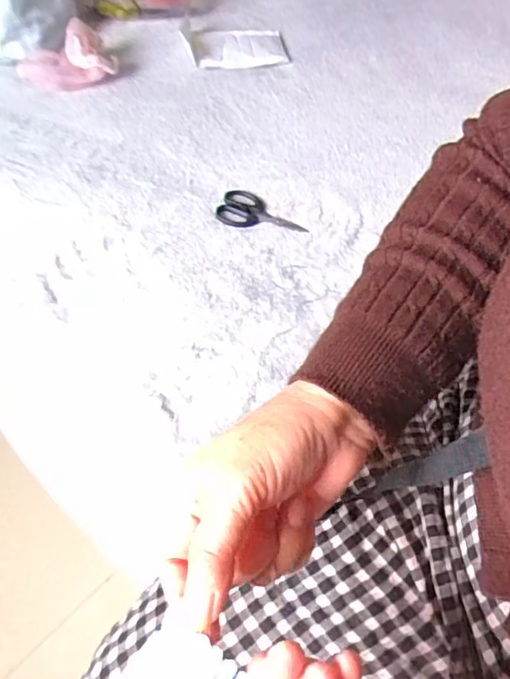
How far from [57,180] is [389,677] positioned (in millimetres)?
654

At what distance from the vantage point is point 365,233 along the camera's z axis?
66.1cm

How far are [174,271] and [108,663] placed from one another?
1.265 feet

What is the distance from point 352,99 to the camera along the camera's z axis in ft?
2.615

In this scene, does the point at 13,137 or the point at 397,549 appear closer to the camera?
the point at 397,549

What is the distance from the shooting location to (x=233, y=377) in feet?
1.753

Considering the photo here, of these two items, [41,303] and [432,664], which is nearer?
[432,664]

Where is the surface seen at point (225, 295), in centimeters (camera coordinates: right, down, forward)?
(-3.2, -5.0, 60.0)

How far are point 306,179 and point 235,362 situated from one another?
0.309m

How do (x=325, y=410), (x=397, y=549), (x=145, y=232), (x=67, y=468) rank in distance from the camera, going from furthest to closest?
(x=145, y=232)
(x=67, y=468)
(x=397, y=549)
(x=325, y=410)

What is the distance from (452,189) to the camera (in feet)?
0.995

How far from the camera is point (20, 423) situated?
538 mm

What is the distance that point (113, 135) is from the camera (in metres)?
0.757

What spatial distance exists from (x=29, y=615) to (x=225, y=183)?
0.783 meters

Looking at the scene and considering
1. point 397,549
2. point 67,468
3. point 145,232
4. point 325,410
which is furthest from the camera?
point 145,232

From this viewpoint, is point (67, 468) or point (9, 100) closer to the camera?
point (67, 468)

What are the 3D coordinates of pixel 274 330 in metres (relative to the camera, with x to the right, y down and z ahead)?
(0.021, -0.010, 0.574)

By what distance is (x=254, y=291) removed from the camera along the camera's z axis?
0.609 metres

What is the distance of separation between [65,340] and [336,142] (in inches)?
18.17

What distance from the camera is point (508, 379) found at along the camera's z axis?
0.721ft

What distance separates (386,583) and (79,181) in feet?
1.980

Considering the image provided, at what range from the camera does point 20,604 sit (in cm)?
93.7

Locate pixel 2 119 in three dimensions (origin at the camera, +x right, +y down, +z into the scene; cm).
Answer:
(-36.5, -31.9, 77.2)
